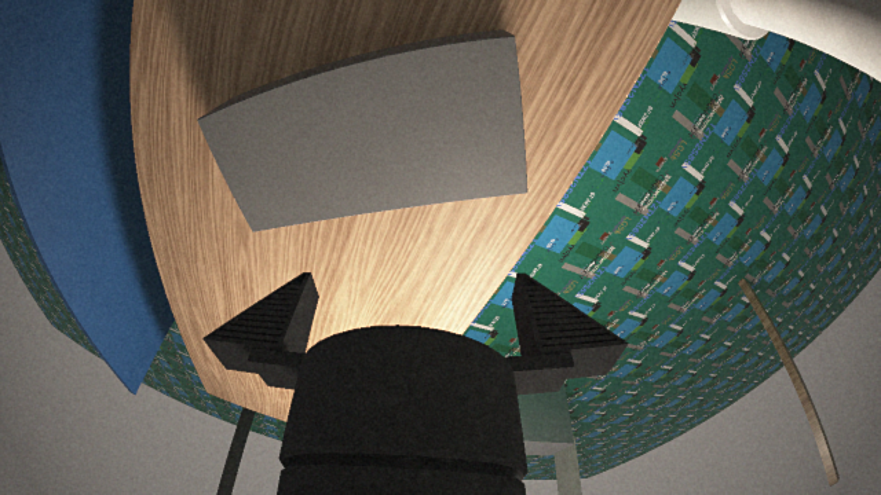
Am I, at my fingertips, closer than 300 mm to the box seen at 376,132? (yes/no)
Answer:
yes
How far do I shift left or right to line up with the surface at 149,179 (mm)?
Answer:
left: 360 mm
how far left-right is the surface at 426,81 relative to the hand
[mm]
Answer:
right: 4 mm
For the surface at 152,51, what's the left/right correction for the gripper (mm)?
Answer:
left: 284 mm
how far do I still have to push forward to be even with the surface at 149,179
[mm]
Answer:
207 mm
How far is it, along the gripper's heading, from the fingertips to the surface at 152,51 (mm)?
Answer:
202 mm
